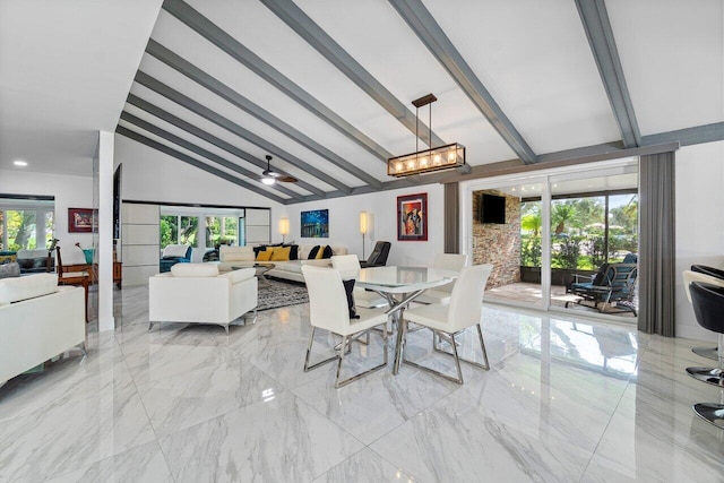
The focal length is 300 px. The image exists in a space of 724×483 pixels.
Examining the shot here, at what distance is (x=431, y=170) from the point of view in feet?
11.5

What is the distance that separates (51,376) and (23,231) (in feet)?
24.6

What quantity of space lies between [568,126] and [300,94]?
3.55 m

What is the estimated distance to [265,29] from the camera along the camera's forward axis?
328 cm

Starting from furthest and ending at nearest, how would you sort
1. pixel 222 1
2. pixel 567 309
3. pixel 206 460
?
pixel 567 309, pixel 222 1, pixel 206 460

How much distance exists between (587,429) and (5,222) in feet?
36.8

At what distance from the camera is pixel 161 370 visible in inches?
104

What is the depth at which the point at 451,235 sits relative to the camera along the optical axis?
18.2 ft

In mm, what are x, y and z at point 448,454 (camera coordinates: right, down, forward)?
(457, 1123, 1608)

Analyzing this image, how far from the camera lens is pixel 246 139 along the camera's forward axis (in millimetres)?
5867

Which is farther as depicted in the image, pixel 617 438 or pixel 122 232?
pixel 122 232

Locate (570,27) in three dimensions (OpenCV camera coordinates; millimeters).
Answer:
(1846, -1891, 2695)

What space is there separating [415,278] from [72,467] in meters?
2.42

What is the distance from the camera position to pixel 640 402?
2127mm

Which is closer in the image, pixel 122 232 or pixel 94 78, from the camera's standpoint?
pixel 94 78

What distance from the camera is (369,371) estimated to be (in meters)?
2.58

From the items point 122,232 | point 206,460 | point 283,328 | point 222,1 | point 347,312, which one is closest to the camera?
point 206,460

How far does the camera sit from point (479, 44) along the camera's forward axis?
9.83 feet

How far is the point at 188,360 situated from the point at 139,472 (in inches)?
57.9

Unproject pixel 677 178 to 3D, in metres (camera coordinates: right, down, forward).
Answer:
(3.68, -0.74, 3.56)

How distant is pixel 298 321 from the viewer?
411cm

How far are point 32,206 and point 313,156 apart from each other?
7131 millimetres

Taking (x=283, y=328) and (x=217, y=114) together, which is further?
(x=217, y=114)
